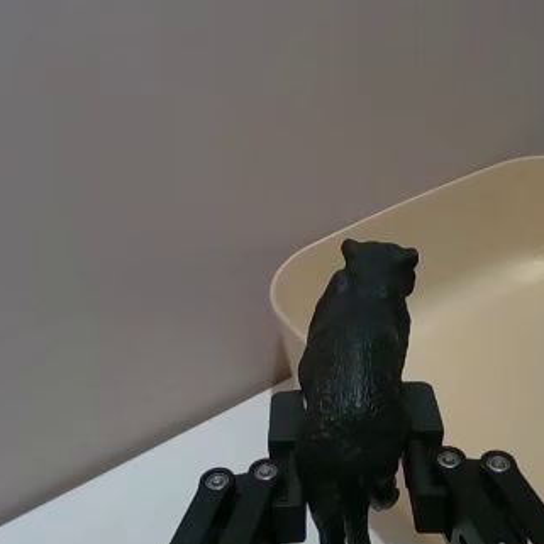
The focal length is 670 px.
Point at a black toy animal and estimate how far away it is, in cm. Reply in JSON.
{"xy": [353, 436], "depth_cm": 14.9}
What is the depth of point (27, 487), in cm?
32.7
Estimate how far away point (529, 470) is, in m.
0.320
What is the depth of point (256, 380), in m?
0.388
